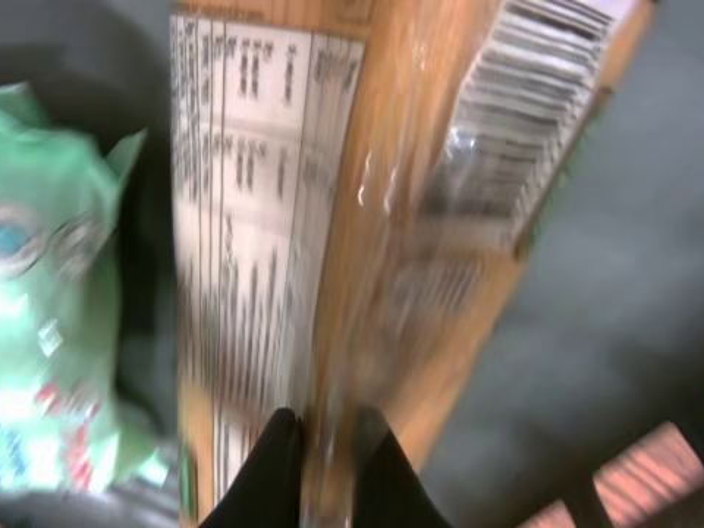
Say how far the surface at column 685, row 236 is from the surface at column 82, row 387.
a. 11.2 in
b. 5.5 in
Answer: b
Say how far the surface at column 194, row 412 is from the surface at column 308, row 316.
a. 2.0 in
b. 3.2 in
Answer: a
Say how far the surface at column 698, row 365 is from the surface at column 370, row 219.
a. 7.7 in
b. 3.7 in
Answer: b
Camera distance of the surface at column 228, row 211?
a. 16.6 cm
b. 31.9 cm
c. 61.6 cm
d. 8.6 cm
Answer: d
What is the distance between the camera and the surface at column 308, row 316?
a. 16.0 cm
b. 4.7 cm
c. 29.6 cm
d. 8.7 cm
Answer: d
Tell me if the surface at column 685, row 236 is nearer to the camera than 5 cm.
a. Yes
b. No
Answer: b
